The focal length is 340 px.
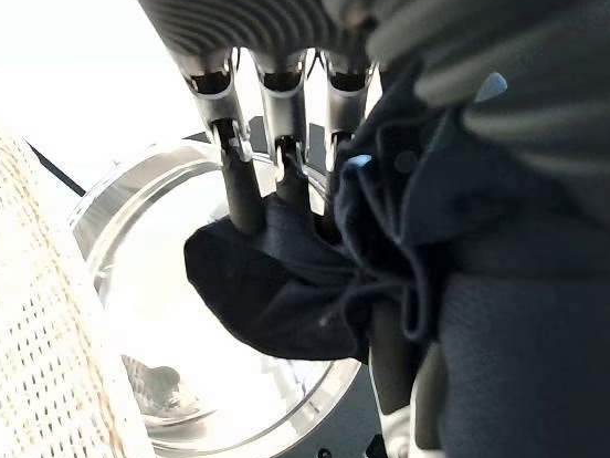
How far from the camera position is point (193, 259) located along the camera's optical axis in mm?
139

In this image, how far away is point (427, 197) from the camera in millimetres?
66

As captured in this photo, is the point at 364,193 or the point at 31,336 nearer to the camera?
the point at 364,193

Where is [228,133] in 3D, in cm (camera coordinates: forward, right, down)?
(12.5, -2.7, -3.4)

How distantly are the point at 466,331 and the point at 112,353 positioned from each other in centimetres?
19.3

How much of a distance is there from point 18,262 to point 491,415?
0.288 metres

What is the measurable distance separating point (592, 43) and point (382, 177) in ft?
0.130

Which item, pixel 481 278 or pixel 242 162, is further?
pixel 242 162

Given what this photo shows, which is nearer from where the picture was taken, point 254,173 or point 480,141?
point 480,141

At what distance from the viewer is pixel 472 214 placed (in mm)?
65

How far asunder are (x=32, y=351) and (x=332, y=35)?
0.240 metres

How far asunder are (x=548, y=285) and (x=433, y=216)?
0.022 metres

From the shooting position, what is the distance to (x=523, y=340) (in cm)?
6.0

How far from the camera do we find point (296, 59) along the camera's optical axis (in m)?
0.103

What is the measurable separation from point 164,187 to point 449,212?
38.7 centimetres

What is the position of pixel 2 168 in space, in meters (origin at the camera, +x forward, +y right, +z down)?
(0.253, -0.224, -0.044)

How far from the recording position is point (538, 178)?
56 millimetres

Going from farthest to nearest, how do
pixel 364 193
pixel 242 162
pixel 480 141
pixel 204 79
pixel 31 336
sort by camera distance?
1. pixel 31 336
2. pixel 242 162
3. pixel 204 79
4. pixel 364 193
5. pixel 480 141

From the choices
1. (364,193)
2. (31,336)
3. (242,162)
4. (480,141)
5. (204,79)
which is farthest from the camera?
(31,336)

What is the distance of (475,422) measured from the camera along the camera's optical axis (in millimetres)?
62

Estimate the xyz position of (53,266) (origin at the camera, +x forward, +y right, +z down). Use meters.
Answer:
(0.227, -0.169, 0.025)

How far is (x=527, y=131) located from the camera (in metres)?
0.051

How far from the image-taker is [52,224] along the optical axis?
0.739 feet
